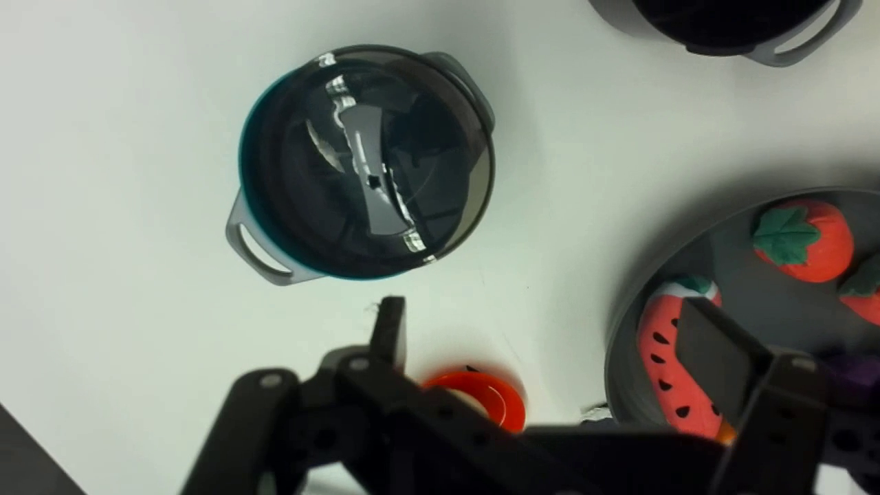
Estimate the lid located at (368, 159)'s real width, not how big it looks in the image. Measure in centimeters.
12.3 centimeters
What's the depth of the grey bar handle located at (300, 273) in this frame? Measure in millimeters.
271 millimeters
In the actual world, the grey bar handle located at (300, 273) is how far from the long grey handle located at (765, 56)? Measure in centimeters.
25.2 centimeters
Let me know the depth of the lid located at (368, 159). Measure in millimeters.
228 millimeters
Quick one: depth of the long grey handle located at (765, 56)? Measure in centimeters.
23.6 centimeters
